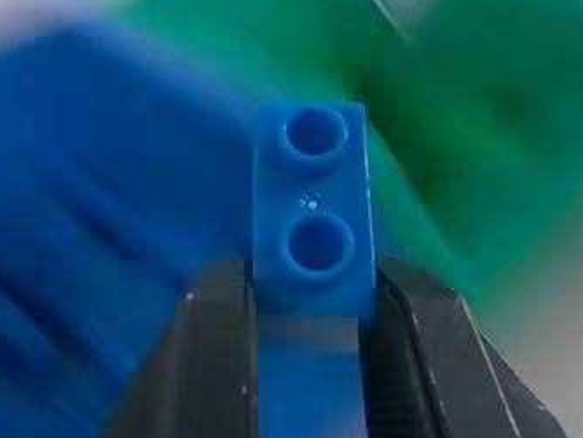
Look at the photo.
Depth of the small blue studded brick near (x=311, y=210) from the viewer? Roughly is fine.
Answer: It's roughly 4 inches from the lens.
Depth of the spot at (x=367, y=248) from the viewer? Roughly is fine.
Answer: It's roughly 3 inches from the lens.
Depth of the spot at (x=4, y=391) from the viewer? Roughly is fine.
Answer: It's roughly 8 inches from the lens.
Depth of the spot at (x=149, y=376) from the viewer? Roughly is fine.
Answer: It's roughly 3 inches from the lens.
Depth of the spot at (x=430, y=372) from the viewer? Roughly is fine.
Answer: It's roughly 3 inches from the lens.
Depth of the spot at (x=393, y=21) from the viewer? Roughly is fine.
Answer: It's roughly 11 inches from the lens.
